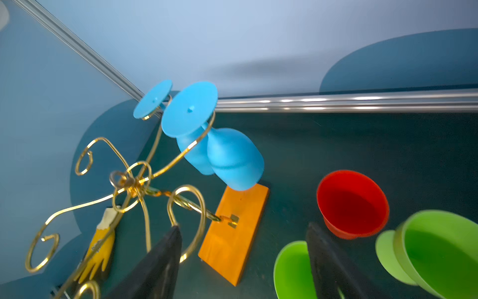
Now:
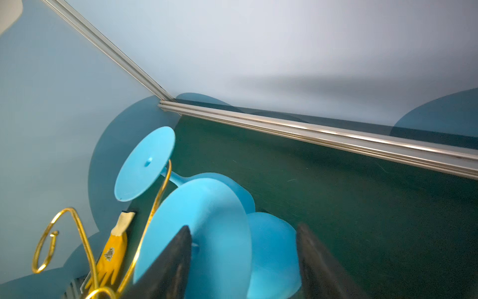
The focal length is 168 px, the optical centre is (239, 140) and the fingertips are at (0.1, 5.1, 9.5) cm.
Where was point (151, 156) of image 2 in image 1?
[156, 96]
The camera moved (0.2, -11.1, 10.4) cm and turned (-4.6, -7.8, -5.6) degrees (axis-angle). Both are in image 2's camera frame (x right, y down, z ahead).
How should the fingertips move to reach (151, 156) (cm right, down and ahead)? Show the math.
Match in image 1: (156, 96)
Lens distortion: small, but non-square pixels can throw off triangulation
Depth ≈ 17.0 cm
Right of the camera ≈ -9.0 cm
Down from the camera ≈ 1.5 cm
From the fingertips = (right, down, depth) − fingertips = (-9.0, 1.5, 17.0) − (0.1, 5.1, 9.5) = (-9.1, -3.6, 7.5) cm
Would the fingertips close on that exact spot? no
